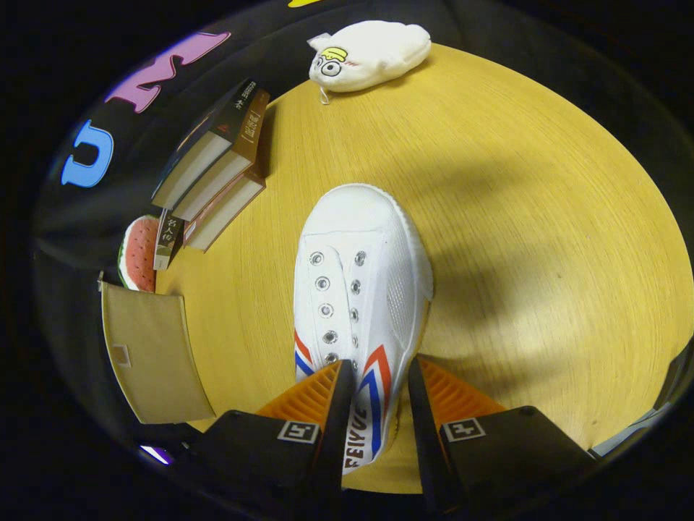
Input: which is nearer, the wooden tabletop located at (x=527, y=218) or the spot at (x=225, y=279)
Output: the wooden tabletop located at (x=527, y=218)
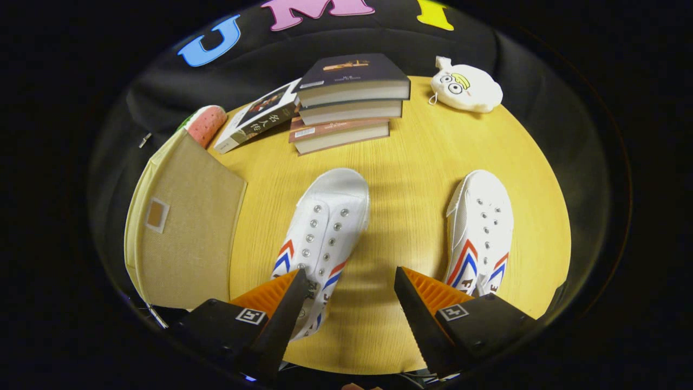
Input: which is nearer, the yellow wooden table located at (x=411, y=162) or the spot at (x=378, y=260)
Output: the spot at (x=378, y=260)
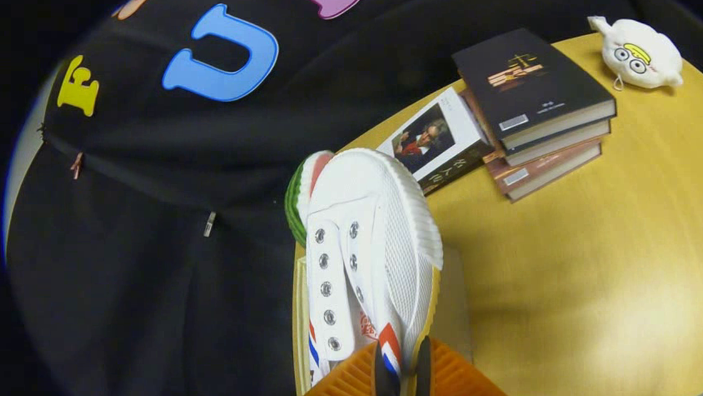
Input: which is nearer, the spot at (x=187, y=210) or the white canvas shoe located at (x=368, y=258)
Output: the white canvas shoe located at (x=368, y=258)
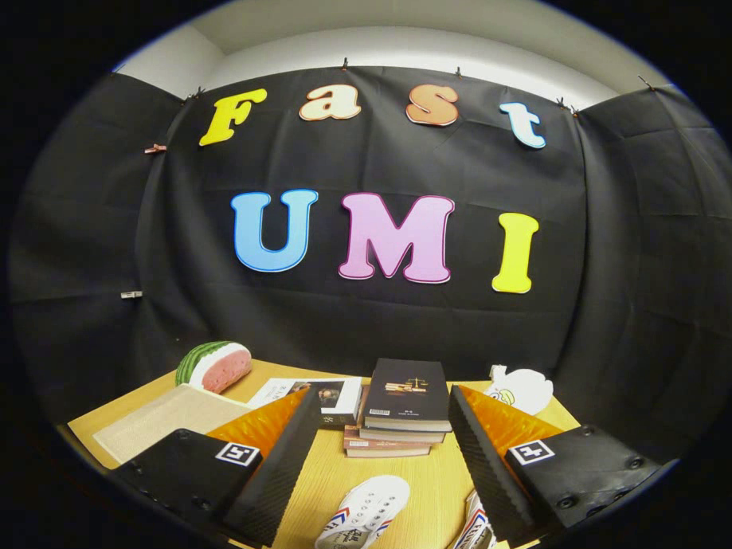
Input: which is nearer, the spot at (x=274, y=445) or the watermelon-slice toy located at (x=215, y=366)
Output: the spot at (x=274, y=445)
